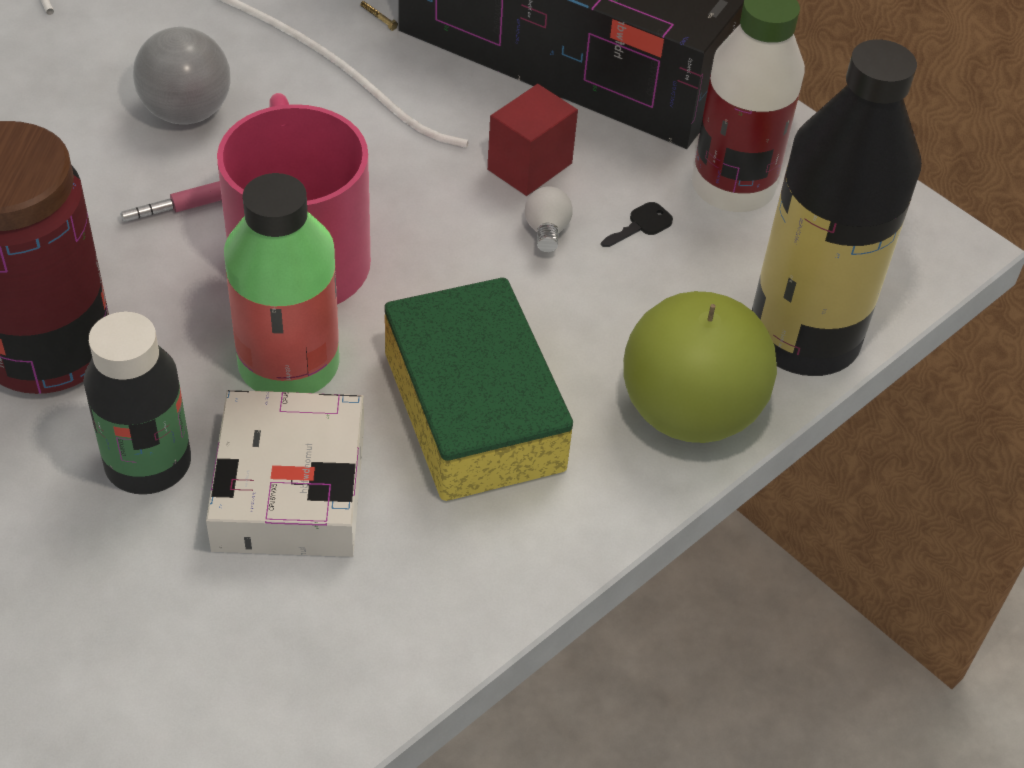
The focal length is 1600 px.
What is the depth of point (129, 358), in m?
0.72
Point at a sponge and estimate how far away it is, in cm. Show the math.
Pixel: (476, 388)
Edges: (442, 290), (515, 483)
Size in the image = sqrt((515 - 442)^2 + (483 - 290)^2) = 206 px
Real size: about 11.0 cm
Distance = focal length * real size / size in the image = 1600 * 11.0 / 206 = 85.4 cm
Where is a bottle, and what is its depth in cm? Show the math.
Pixel: (136, 405)
Edges: (90, 411), (180, 393)
Size in the image = sqrt((180 - 90)^2 + (411 - 393)^2) = 92 px
Real size: about 4.2 cm
Distance = focal length * real size / size in the image = 1600 * 4.2 / 92 = 73.0 cm
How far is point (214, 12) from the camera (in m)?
1.03
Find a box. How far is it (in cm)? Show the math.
Pixel: (287, 474)
Edges: (282, 553), (288, 392)
Size in the image = sqrt((288 - 282)^2 + (553 - 392)^2) = 161 px
Real size: about 8.3 cm
Distance = focal length * real size / size in the image = 1600 * 8.3 / 161 = 82.5 cm
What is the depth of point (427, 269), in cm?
89.8
